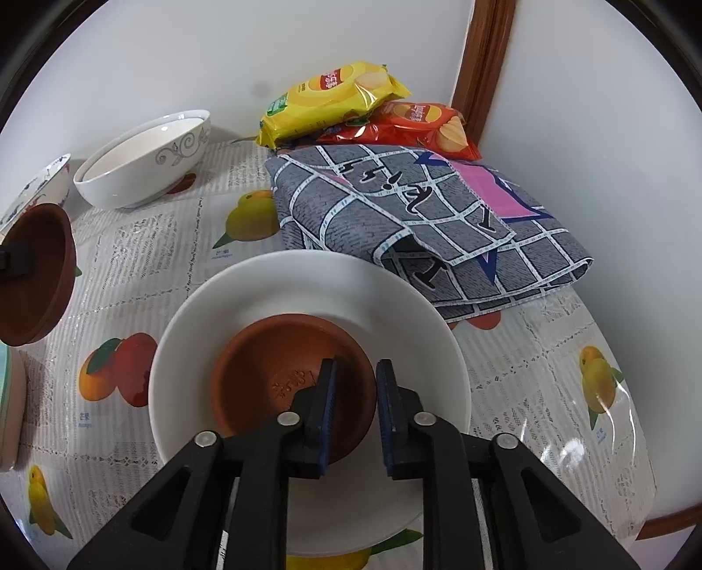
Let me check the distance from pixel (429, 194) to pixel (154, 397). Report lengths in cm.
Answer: ~23.9 centimeters.
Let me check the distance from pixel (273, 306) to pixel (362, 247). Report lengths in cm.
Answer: ~5.0 centimeters.
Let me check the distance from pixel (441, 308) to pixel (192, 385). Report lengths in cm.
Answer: ~15.0 centimeters.
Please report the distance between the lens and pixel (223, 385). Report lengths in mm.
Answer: ~103 millimeters.
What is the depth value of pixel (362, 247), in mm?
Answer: ~120 millimeters.
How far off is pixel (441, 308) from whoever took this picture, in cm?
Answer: ~17.2 centimeters.
